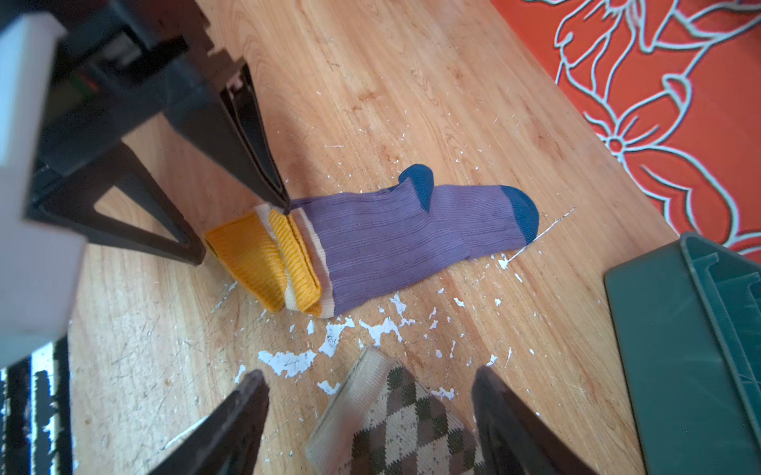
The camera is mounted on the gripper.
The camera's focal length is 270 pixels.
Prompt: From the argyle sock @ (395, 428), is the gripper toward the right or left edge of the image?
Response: Left.

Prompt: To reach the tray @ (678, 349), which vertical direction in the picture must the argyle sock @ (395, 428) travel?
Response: Up.

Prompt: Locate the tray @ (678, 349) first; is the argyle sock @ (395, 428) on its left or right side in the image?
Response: Left.

